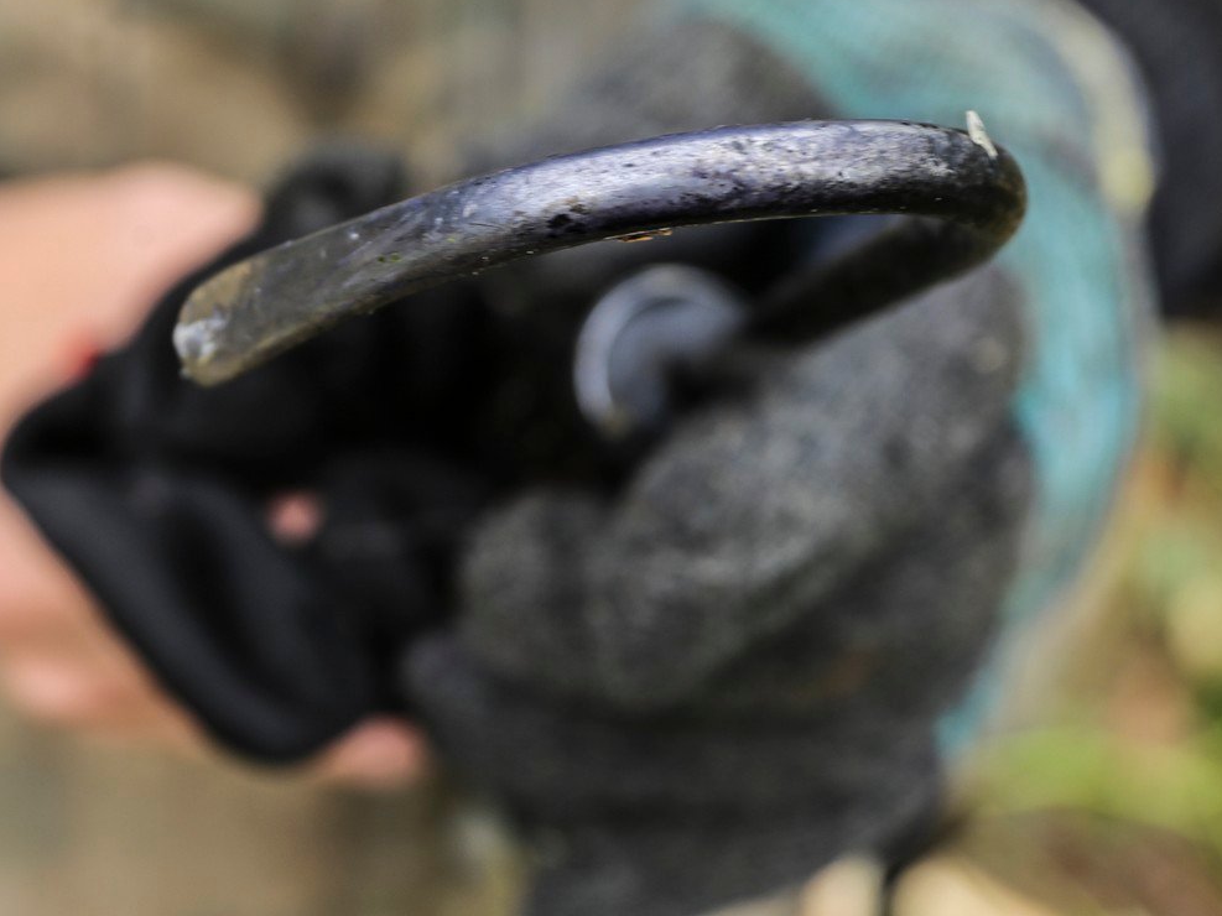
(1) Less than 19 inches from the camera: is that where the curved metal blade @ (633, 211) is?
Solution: Yes
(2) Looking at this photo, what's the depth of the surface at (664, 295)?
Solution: That's 13.5 inches.
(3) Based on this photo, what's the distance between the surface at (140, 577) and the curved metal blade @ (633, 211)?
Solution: 5.1 inches or so.
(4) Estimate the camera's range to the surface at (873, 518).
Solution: The surface at (873, 518) sits about 12.9 inches away.
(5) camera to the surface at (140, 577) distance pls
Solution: Estimated at 13.3 inches.
